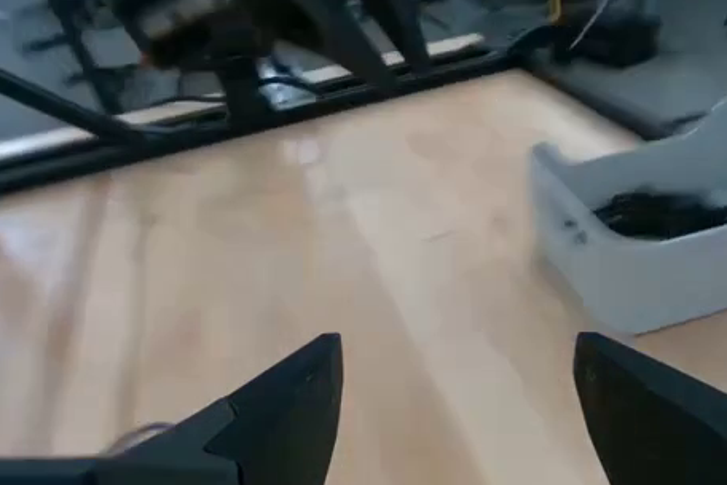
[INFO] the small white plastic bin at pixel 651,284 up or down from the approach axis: Down
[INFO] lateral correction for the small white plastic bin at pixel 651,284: Right
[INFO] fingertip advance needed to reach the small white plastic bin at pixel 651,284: 17.2 cm
